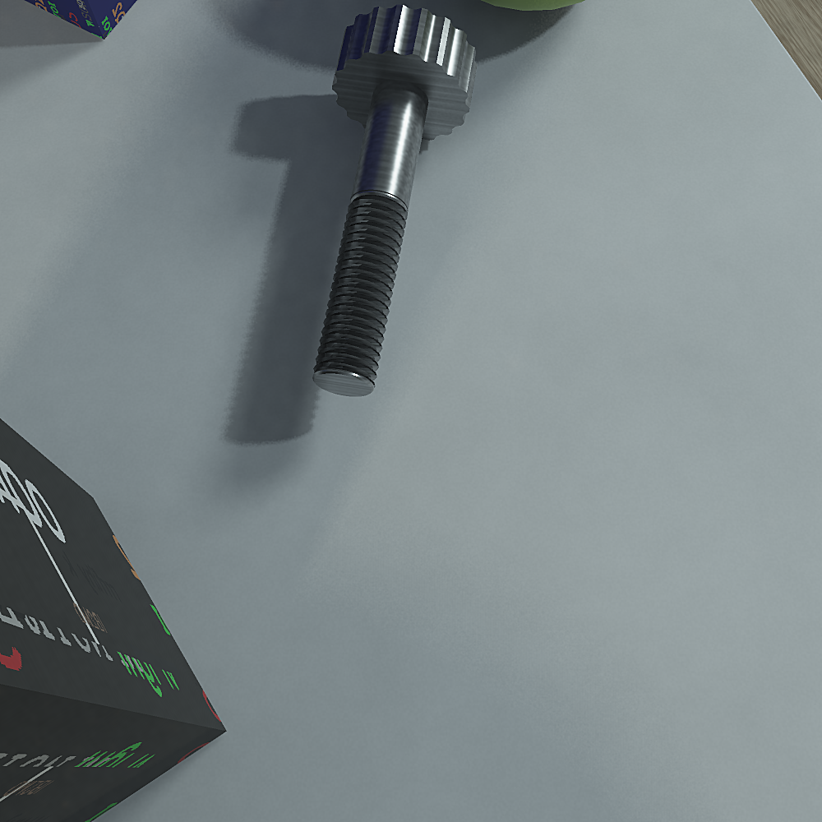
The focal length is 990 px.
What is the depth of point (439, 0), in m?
0.309
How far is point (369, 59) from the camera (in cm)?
26.0
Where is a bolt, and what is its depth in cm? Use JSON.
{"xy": [399, 97], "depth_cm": 26.4}
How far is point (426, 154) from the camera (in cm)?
29.0
